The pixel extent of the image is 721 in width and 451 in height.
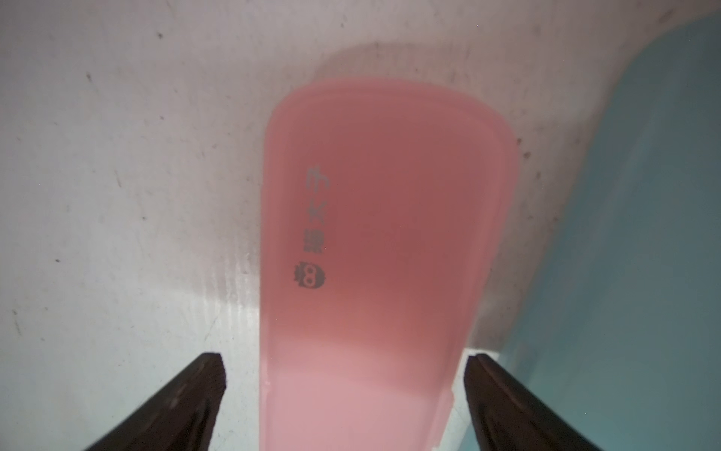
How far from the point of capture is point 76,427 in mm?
166

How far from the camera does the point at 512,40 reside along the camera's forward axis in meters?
0.07

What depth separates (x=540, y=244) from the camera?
0.289 ft

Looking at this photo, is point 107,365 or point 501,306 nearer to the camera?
point 501,306

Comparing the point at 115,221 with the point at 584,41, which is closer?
the point at 584,41

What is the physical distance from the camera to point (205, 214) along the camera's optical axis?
4.15 inches

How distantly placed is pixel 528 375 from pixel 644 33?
0.11m

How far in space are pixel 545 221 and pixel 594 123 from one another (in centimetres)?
3.0

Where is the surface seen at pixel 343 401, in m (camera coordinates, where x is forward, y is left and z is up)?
(0.112, 0.002, -0.073)

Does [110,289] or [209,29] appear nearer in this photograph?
[209,29]

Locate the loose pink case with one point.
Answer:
(371, 233)

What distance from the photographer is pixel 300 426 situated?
0.12 metres

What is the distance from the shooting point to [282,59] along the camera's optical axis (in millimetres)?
83

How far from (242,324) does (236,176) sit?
2.65 inches

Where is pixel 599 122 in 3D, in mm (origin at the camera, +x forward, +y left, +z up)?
(75, -75, 29)

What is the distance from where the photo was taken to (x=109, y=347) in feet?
0.45

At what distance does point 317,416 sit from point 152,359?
0.09 meters

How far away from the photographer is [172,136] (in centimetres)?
9.6
